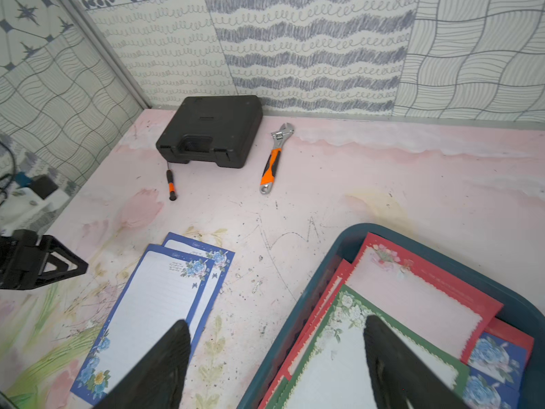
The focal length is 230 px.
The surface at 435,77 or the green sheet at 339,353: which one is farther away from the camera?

surface at 435,77

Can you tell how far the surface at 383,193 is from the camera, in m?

0.440

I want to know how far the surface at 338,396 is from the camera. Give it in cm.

30.1

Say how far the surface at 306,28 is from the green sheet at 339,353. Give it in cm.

54.5

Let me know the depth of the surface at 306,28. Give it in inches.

18.1

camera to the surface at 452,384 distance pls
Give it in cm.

27.5

